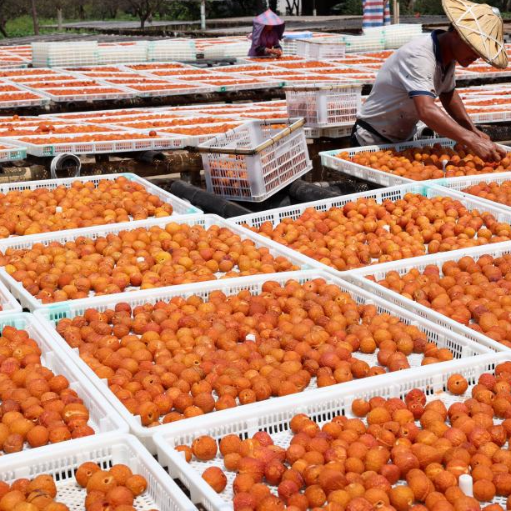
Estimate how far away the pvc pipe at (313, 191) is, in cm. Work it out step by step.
Edge pixels: (290, 199), (340, 191)
Actual size ≈ 35.8 cm
Size in pixels = √((340 − 290)² + (199 − 191)²) = 51 px
Focal length ≈ 810 px
Depth = focal length × actual size / size in pixels = 810 × 35.8 / 51 = 568.6 cm
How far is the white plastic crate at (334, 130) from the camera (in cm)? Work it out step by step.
Edge pixels: (311, 134), (352, 129)
Actual size ≈ 36.7 cm
Size in pixels = √((352 − 311)² + (134 − 129)²) = 41 px
Depth = focal length × actual size / size in pixels = 810 × 36.7 / 41 = 725.0 cm
